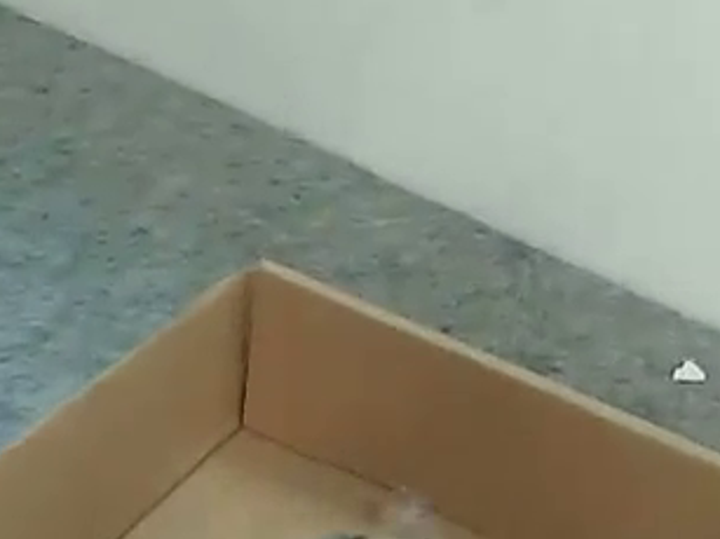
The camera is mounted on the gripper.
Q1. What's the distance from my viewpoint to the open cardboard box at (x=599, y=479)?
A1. I'd estimate 0.222 m.

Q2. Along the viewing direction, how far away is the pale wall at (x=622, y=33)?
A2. That's 0.325 m.

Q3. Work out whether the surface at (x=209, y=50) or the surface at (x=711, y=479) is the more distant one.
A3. Looks like the surface at (x=209, y=50).

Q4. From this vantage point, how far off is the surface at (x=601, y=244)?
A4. 0.357 m, roughly.

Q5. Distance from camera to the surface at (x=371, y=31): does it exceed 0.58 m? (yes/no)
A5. No

